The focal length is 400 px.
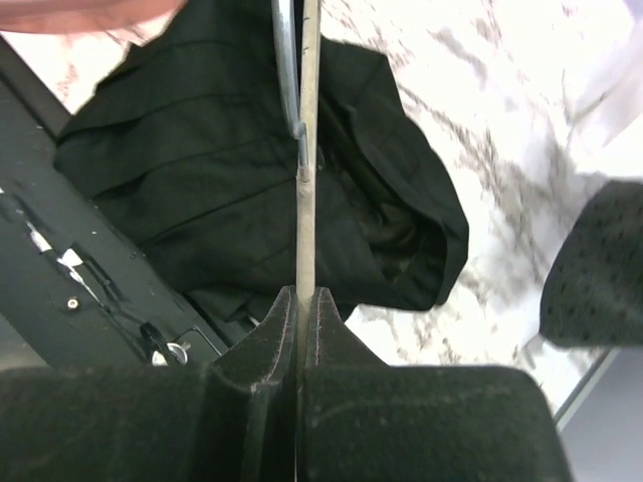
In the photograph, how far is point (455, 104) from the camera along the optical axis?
48.0 cm

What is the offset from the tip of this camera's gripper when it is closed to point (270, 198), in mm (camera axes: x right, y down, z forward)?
(-36, -55, 164)

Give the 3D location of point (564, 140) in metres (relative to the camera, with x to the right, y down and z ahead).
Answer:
(0.317, -0.136, 0.515)

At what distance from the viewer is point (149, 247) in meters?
0.321

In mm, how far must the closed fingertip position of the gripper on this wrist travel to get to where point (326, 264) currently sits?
155

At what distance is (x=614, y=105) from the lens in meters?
0.548

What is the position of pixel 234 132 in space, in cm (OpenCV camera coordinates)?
(-7.2, -8.9, 31.6)

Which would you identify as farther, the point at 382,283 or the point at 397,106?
the point at 397,106

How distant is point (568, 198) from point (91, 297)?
0.553 m

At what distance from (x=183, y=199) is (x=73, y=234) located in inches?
5.26

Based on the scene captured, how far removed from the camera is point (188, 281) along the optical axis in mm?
335

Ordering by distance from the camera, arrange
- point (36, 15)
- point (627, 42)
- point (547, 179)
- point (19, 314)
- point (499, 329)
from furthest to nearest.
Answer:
1. point (627, 42)
2. point (547, 179)
3. point (499, 329)
4. point (19, 314)
5. point (36, 15)

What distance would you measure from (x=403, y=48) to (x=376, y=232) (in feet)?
0.874

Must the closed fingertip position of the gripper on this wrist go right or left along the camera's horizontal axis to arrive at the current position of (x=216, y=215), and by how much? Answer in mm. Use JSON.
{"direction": "left", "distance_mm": 77}

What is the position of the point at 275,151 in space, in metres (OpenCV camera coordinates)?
(-0.039, -0.075, 0.320)

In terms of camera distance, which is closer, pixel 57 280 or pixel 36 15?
pixel 36 15

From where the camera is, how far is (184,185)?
302 millimetres

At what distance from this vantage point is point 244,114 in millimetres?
321

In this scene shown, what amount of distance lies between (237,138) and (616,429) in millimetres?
519

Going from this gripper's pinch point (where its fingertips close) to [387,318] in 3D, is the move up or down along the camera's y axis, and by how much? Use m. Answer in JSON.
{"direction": "down", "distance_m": 0.060}

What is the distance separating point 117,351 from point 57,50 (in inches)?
11.54

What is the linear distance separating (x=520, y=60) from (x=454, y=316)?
0.353m

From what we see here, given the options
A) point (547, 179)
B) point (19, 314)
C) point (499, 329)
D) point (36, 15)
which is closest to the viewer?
point (36, 15)

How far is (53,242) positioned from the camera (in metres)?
0.349

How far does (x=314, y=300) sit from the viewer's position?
0.407 feet

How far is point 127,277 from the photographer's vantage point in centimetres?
36.1

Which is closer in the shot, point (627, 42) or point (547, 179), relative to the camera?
point (547, 179)
